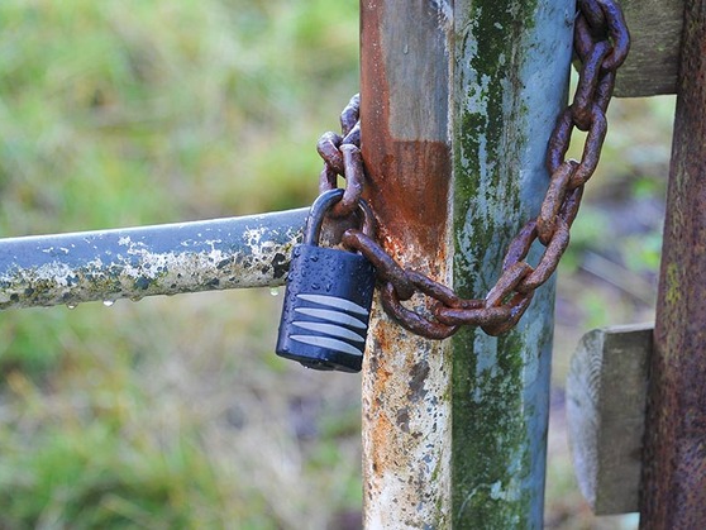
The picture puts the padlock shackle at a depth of 76 cm.
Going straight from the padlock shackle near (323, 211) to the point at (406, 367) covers 9 cm.
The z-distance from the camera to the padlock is 75 cm.
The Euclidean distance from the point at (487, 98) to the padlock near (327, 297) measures 12 cm.
